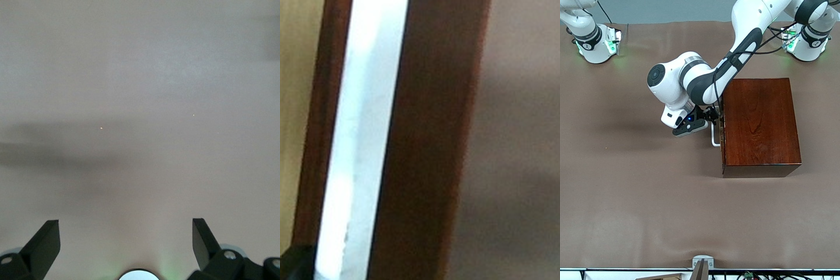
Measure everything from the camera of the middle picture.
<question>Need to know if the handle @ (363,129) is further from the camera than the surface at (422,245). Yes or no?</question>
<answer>no</answer>
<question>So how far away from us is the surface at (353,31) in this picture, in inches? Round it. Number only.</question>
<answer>5</answer>
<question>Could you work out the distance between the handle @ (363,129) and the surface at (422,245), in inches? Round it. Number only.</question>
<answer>6</answer>
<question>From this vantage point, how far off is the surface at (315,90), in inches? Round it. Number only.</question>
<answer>6</answer>
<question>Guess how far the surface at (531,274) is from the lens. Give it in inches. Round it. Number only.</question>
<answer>11</answer>
